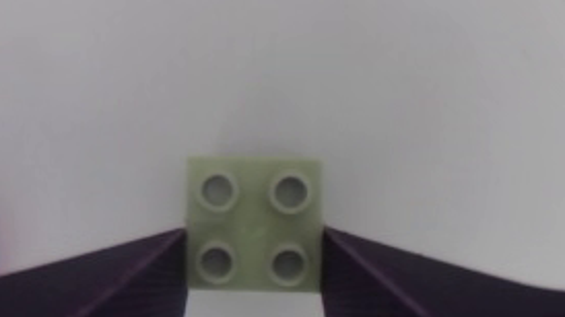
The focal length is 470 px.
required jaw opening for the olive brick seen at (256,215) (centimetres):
2.9
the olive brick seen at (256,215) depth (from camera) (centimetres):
9.7
